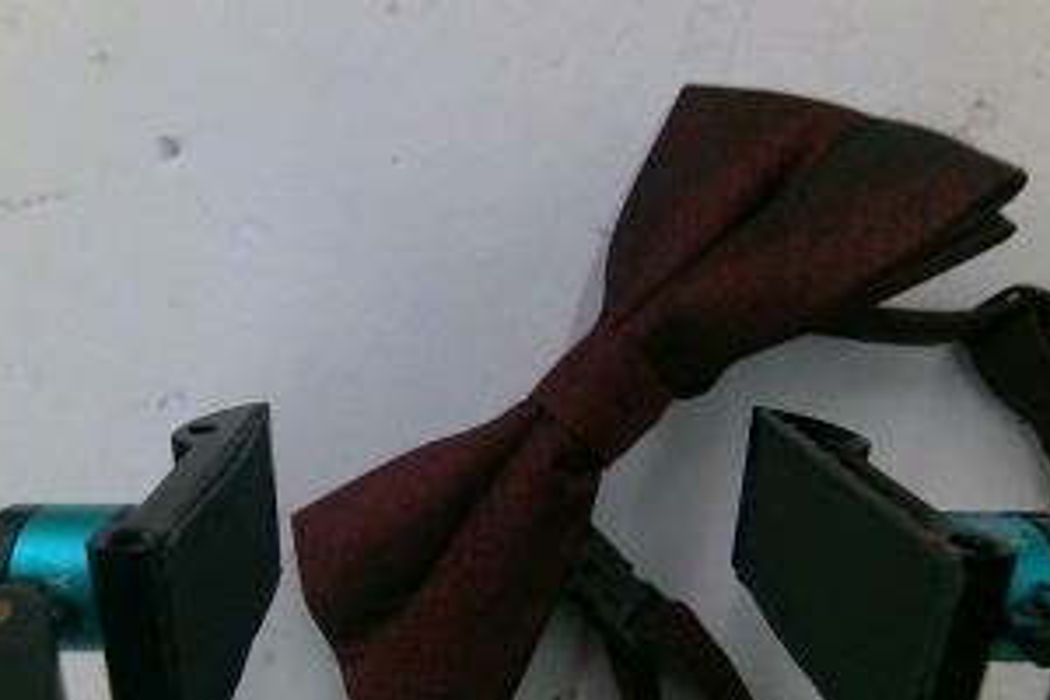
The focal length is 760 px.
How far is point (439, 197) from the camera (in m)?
0.155
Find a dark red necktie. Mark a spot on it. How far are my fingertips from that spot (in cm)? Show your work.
Where the fingertips would meet: pixel (499, 470), depth ≈ 11.4 cm
Dark red necktie: pixel (806, 204), depth ≈ 10.9 cm
Forward = object depth - fingertip depth = 10.9 - 11.4 = -0.5 cm
Right of the fingertips ≈ 4.4 cm
Down from the fingertips ≈ -3.9 cm
Distance = √(forward² + right² + down²) = √((-0.5)² + 4.4² + (-3.9)²) = 5.9 cm
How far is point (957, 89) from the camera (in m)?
0.131
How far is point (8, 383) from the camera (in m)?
0.178
